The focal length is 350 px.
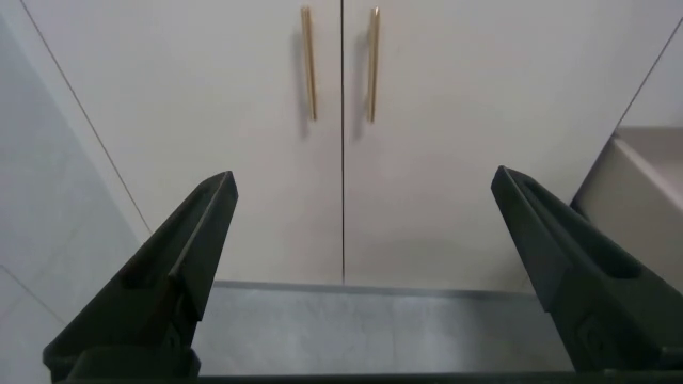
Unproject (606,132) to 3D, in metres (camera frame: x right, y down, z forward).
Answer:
(0.375, -0.087, 0.485)

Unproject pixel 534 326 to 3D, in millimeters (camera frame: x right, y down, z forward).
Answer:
(443, 301, 787)

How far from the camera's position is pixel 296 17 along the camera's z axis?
400 mm

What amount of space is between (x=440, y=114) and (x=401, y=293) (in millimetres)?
500

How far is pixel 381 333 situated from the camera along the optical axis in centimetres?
78.0

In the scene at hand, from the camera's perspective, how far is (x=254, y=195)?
598mm

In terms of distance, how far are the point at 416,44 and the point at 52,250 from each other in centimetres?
57.9

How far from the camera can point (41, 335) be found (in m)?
0.493

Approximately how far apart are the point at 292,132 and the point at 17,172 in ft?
1.184

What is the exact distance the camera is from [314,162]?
54.3 cm

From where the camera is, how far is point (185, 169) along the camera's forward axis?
0.565 meters

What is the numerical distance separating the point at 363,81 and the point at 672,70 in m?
0.378

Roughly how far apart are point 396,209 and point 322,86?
0.252m

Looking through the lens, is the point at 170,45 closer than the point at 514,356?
Yes

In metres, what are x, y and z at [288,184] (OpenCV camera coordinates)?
(-0.084, -0.018, 0.575)

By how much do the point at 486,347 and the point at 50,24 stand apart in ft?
3.053

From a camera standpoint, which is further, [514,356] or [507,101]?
[514,356]

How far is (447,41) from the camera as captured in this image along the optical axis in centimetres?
41.0

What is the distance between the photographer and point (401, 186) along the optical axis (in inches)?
22.31

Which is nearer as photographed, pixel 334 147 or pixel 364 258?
pixel 334 147

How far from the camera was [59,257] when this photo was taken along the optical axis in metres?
0.515
